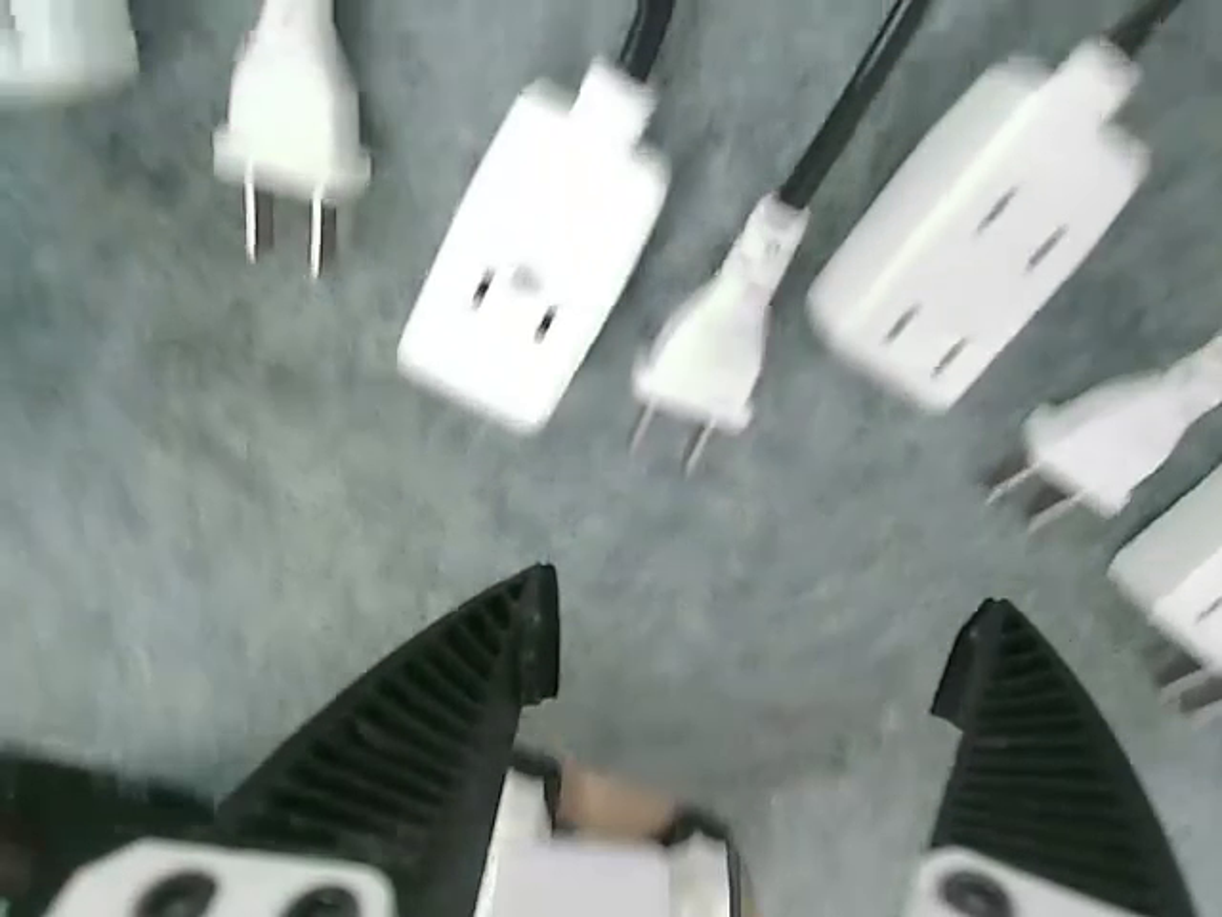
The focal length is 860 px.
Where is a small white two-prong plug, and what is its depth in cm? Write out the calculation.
Pixel: (1093, 447)
Edge pixels: (1094, 390), (1133, 489)
Span in the image = √((1133 − 1094)² + (489 − 390)²) = 106 px
True span ≈ 2.1 cm
Distance from the camera = focal length × true span ÷ span in the image = 860 × 2.1 ÷ 106 = 17.0 cm
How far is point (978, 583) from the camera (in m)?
0.201
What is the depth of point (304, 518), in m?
0.196
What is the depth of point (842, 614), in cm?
20.6
